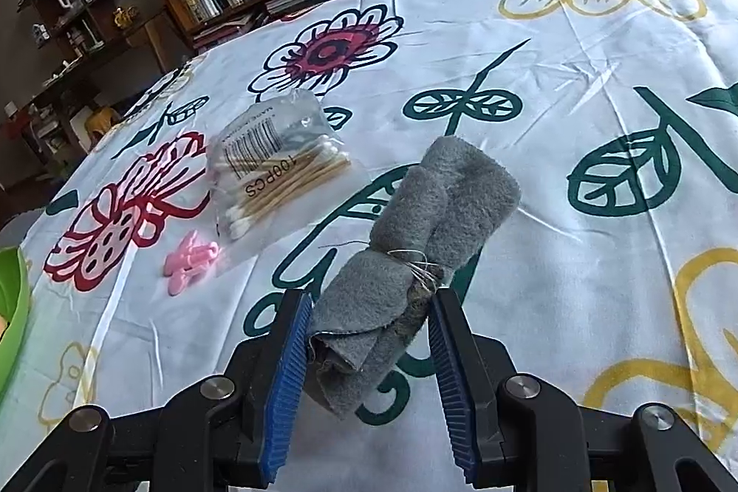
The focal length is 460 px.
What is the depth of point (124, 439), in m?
0.063
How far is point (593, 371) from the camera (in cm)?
11.9
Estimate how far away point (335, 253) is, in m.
0.201
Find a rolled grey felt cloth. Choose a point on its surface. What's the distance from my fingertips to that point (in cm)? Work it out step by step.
Where the fingertips would meet: pixel (378, 309), depth ≈ 12.9 cm
Rolled grey felt cloth: pixel (431, 224), depth ≈ 12.9 cm
Forward = object depth − fingertip depth = 12.9 − 12.9 = 0.0 cm
Right of the fingertips ≈ 1.5 cm
Down from the fingertips ≈ -2.5 cm
Straight-line distance = √(forward² + right² + down²) = √(0.0² + 1.5² + (-2.5)²) = 2.9 cm
